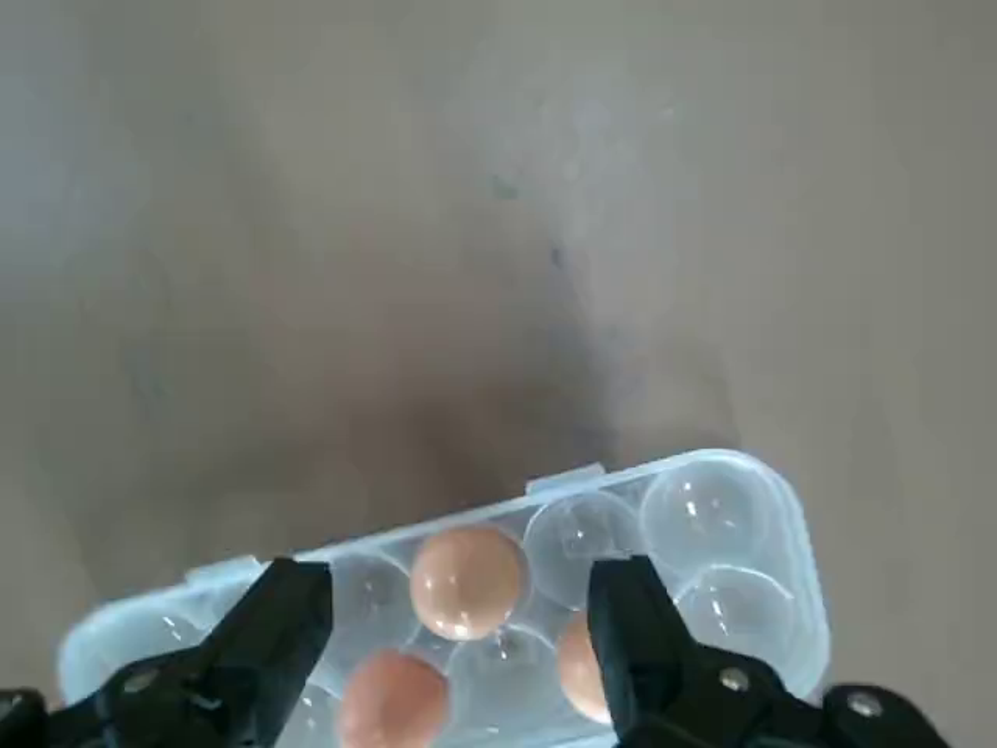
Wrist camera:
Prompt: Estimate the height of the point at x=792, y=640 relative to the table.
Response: Its height is 2.9 cm.

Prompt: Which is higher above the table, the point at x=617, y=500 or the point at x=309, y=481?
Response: The point at x=617, y=500 is higher.

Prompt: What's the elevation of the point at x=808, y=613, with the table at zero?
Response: Its height is 3.3 cm.

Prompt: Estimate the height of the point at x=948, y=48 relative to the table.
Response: It's 0.0 cm up.

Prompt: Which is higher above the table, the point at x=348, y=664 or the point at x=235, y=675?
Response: It's the point at x=235, y=675.

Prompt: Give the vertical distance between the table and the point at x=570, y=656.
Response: Its height is 3.9 cm.

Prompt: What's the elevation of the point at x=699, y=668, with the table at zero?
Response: It's 16.8 cm up.

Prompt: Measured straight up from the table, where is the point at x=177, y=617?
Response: Its height is 2.0 cm.

